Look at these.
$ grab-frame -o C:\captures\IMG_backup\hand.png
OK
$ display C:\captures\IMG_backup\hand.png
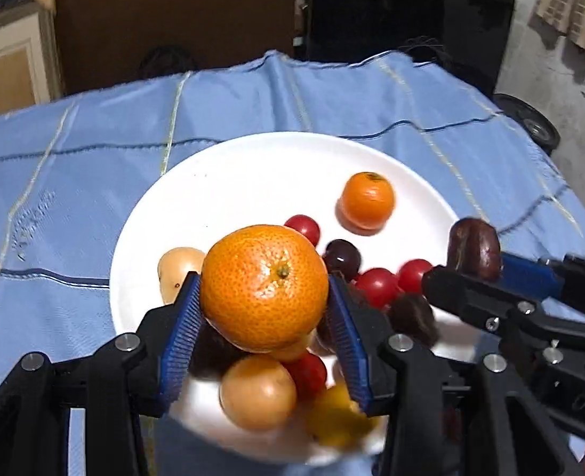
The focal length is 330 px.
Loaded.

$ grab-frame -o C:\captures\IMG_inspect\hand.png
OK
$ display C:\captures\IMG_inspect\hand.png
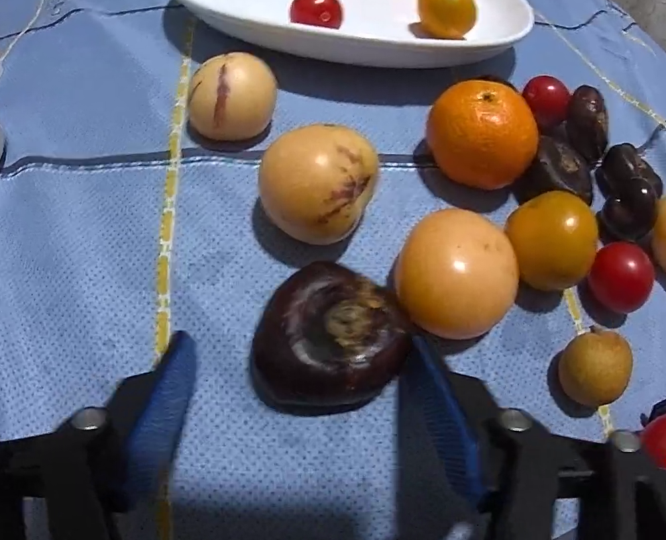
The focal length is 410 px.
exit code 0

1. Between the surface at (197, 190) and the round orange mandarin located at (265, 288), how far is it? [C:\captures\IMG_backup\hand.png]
Approx. 17.8 centimetres.
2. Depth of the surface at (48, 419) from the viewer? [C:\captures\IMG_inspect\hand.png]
Approx. 10.2 centimetres.
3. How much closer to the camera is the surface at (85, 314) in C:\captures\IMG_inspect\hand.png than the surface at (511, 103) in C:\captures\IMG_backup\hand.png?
99.2 centimetres.
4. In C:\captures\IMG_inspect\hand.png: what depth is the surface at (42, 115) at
Approx. 16.6 centimetres.
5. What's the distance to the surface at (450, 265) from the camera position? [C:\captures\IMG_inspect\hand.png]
Approx. 11.7 centimetres.
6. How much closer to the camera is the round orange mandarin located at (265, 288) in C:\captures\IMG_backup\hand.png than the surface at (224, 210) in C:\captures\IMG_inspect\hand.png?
4.9 centimetres.
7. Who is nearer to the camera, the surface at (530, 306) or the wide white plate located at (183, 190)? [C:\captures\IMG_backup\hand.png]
The surface at (530, 306).
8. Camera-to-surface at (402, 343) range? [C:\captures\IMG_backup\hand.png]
Approx. 8.1 centimetres.
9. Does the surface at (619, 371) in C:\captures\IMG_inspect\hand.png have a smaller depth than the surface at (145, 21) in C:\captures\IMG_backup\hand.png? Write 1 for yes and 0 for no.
1
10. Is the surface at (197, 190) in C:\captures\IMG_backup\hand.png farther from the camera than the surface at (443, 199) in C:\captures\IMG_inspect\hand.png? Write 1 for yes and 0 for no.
1
